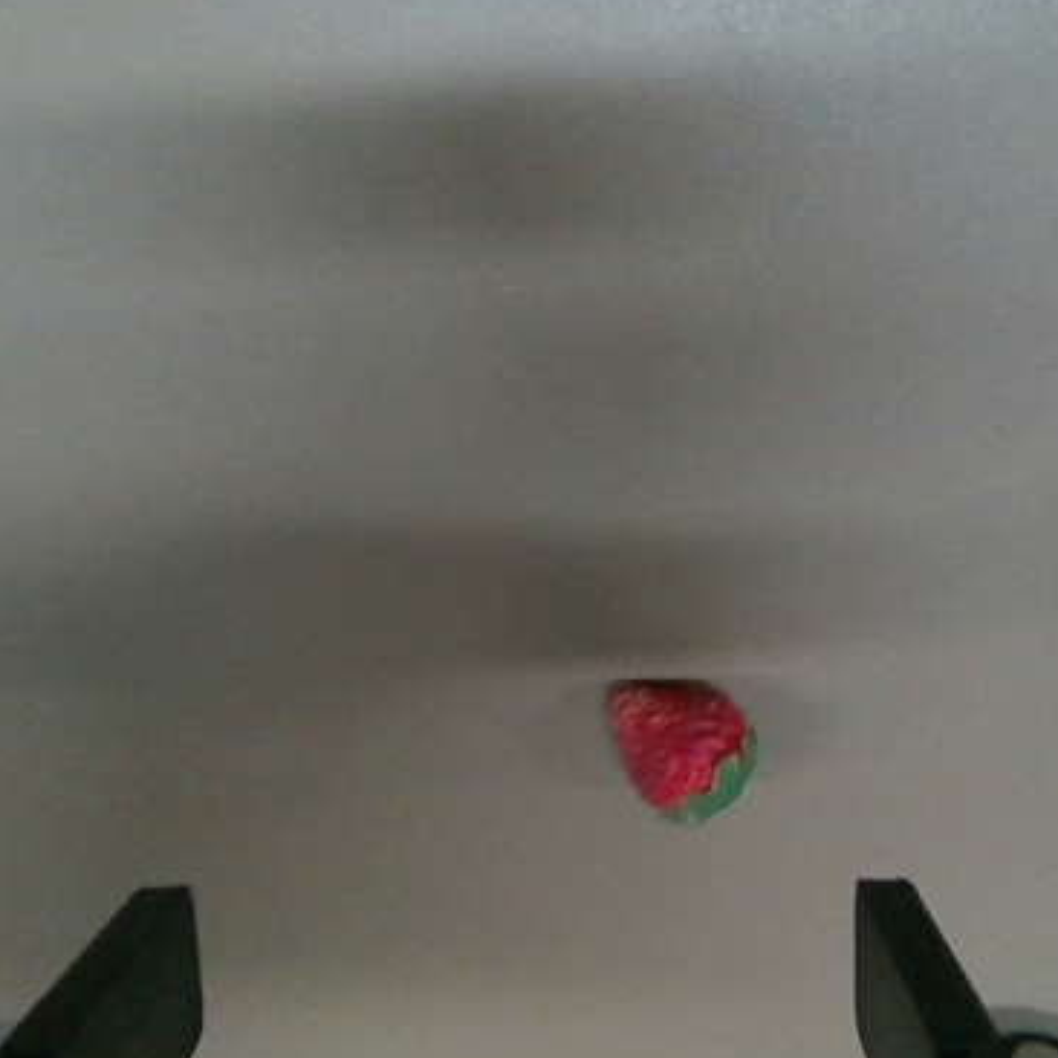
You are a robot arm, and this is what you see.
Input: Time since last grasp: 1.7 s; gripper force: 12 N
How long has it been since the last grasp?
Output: It has been 1.7 s since the last grasp.
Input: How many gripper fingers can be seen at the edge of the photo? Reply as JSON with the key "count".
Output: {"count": 2}
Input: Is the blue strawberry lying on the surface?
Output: The strawberry is red, not blue.
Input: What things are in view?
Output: A strawberry on a plain greyish surface and the dark fingers of a gripper are in view.
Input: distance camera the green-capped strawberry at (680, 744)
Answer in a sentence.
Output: It's 0.275 m away.
